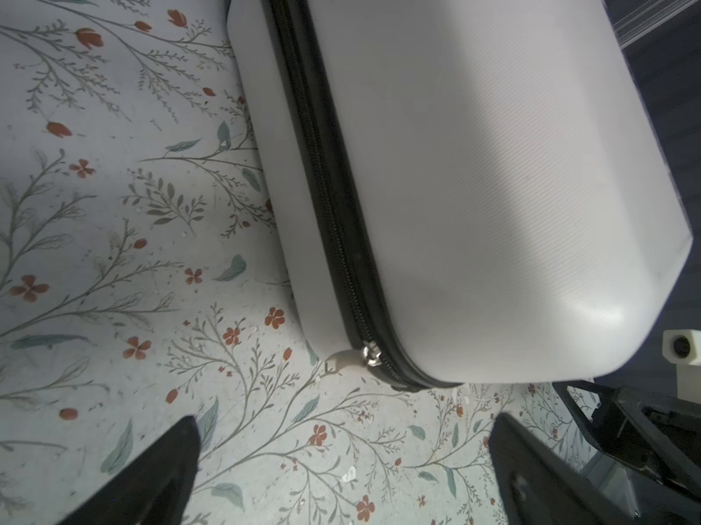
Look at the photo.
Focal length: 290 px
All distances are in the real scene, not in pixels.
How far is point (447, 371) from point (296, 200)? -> about 136 millimeters
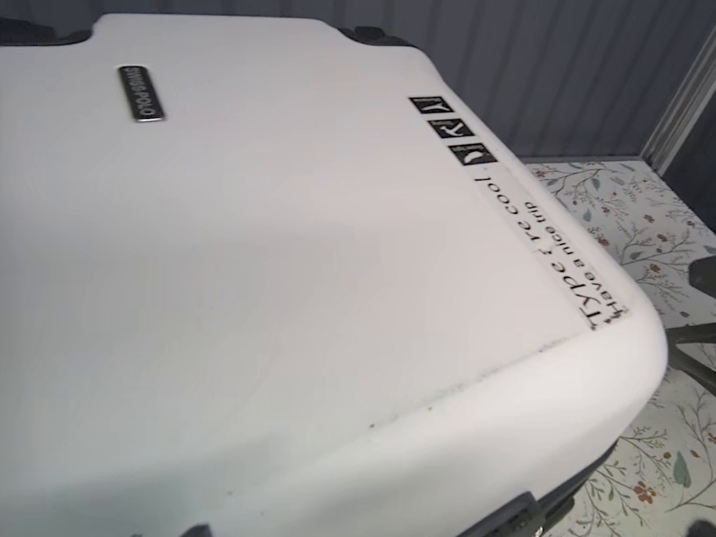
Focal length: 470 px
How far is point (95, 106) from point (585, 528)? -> about 420 millimeters
